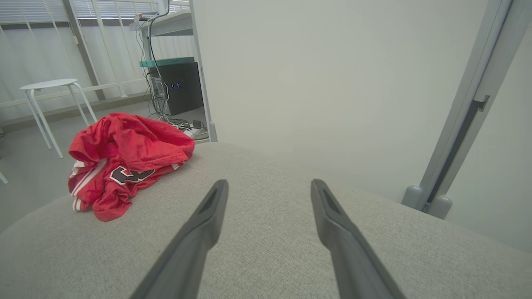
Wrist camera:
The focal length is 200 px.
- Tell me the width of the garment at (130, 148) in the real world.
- 13.8 cm
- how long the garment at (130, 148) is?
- 19.8 cm
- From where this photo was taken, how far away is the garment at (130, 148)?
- 35.4 cm
